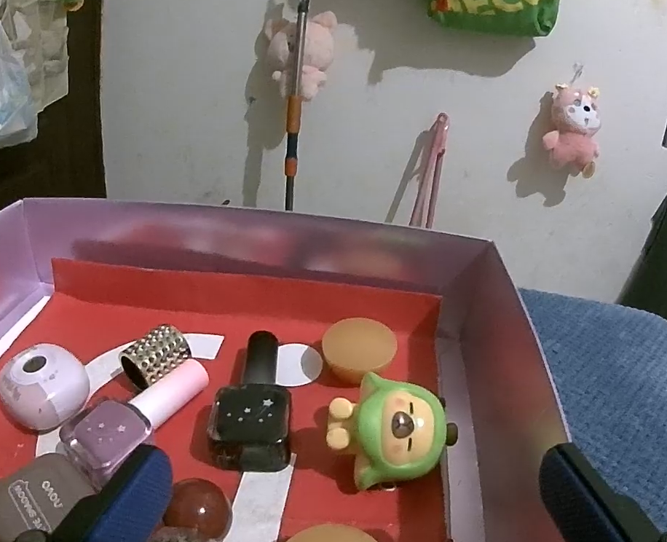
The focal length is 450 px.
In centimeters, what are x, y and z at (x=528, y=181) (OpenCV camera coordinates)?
(55.8, -27.1, 119.1)

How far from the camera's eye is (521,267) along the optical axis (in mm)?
1315

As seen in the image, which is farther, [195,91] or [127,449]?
[195,91]

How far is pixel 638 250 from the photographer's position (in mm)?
1211

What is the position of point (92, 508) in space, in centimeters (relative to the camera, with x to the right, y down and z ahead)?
(-5.0, 4.6, 7.1)

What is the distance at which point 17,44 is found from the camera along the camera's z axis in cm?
76.6

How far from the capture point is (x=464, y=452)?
18.2 centimetres

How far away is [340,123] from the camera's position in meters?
1.20

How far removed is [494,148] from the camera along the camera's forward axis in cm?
116.7

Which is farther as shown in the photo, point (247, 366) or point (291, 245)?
point (291, 245)

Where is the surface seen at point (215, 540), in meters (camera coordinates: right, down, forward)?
(-0.041, 0.089, 0.126)

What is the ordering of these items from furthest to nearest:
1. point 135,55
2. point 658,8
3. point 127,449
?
point 135,55 > point 658,8 > point 127,449

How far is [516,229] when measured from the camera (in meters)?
1.26

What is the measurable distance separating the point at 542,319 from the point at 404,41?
39.87 inches

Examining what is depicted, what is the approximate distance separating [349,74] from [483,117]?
0.38 metres

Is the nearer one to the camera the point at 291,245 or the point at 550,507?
the point at 550,507

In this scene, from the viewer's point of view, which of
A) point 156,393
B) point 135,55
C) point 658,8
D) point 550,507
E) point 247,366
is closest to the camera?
point 550,507

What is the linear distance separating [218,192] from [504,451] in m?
1.32

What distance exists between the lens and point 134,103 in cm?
125.1

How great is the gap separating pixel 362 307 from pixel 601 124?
1199 mm

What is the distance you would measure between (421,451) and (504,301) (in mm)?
78

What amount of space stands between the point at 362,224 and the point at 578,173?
1.18 m

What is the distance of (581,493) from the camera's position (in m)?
0.07
